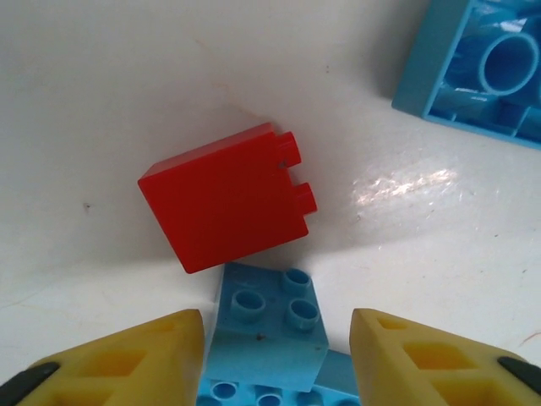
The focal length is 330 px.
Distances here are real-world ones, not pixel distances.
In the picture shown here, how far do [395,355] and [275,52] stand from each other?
0.258ft

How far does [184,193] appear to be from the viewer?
88 mm

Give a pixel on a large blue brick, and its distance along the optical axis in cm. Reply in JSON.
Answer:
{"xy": [482, 68], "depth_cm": 7.2}

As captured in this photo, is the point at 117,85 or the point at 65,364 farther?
the point at 117,85

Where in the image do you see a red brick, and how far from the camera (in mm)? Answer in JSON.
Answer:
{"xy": [224, 199], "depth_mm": 89}

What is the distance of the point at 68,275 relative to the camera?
0.115 meters

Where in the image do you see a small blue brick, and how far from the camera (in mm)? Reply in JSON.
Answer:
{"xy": [270, 325], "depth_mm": 91}

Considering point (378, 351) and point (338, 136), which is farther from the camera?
point (338, 136)

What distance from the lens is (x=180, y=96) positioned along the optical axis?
93 mm

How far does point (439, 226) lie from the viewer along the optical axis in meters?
0.114

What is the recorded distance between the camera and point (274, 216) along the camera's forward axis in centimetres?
9.2

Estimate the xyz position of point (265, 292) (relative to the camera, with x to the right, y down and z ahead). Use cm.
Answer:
(-0.2, 2.8, 10.3)

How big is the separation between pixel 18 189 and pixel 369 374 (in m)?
0.113

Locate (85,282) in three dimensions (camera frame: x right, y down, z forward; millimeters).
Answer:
(-65, 28, 116)

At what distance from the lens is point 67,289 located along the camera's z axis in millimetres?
117

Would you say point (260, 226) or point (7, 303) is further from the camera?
point (7, 303)

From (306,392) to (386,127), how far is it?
9.4 cm

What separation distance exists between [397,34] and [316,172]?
0.044 m

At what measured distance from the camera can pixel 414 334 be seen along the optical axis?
0.073m

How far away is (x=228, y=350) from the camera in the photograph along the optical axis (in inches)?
3.51
